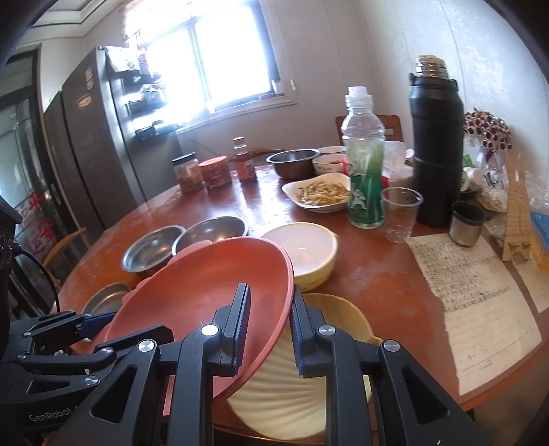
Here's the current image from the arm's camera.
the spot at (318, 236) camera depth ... 0.287 meters
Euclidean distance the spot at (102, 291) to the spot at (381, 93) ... 1.709 meters
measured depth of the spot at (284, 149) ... 1.411 meters
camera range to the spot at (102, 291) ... 0.300 meters
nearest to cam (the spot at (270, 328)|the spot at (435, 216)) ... the spot at (270, 328)
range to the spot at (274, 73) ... 1.155 meters
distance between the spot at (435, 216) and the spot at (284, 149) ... 1.279 meters
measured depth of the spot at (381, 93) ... 1.066 meters
